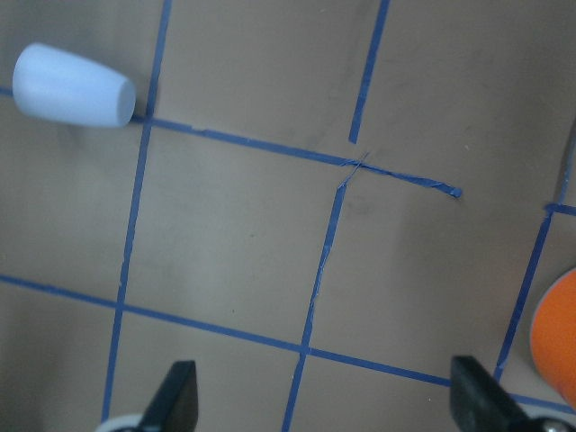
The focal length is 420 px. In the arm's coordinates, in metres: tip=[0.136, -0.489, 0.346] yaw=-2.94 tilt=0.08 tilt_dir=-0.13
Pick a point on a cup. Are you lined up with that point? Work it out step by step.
Cup: at (58, 85)
Going straight down, the gripper lands at: (324, 242)
Offset right in the picture ≈ -0.278 m
Offset up in the picture ≈ 0.181 m
Picture right, in the arm's axes = (cos(yaw), sin(yaw)) = (cos(-2.94), sin(-2.94)) = (-0.980, -0.200)
Picture up, in the arm's axes = (-sin(yaw), cos(yaw)) = (0.200, -0.980)
Move = offset right × picture right + offset up × picture up = -0.278 × (-0.980, -0.200) + 0.181 × (0.200, -0.980) = (0.309, -0.122) m
Goal = tip + move = (0.136, -0.489) + (0.309, -0.122) = (0.445, -0.611) m
Distance to move = √(0.309² + (-0.122)²) = 0.332 m
Lined up (within 0.02 m)? 0.332 ≥ 0.02, so no
